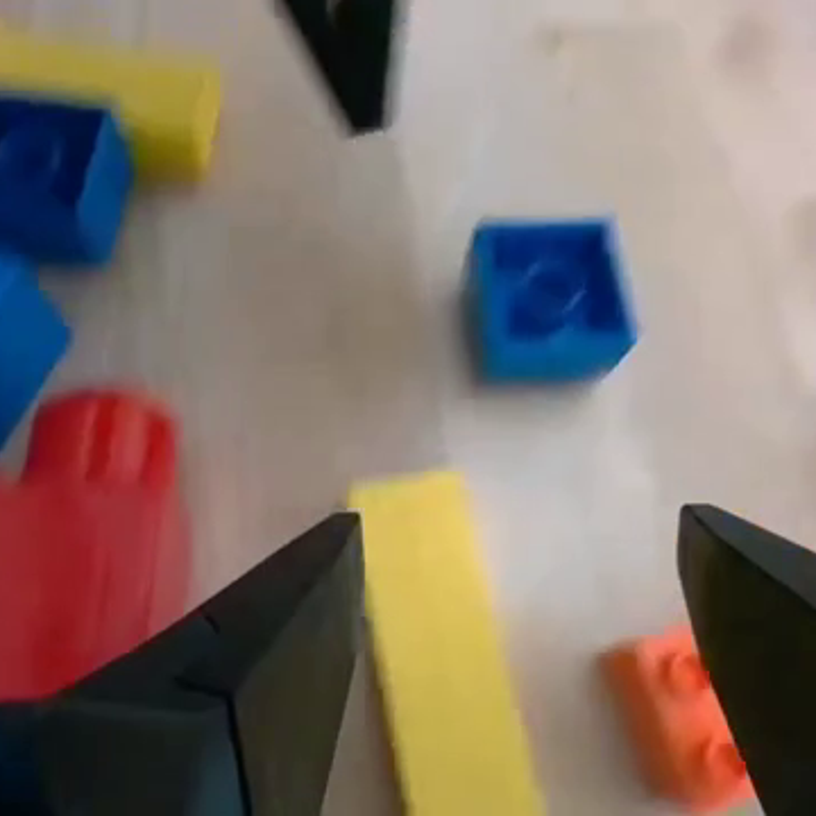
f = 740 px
**Question:** Holding the camera still, in which sideways direction must the blue block at pixel (21, 166) be moved to be centred in the image?
**Answer:** right

**Question:** Down or up in the picture: which way must the blue block at pixel (21, 166) go to end up at the orange cube at pixel (692, 762)?
**Answer:** down

**Question:** The orange cube at pixel (692, 762) stays still: does the gripper need to go right to line up with it? (Y/N)
**Answer:** Y

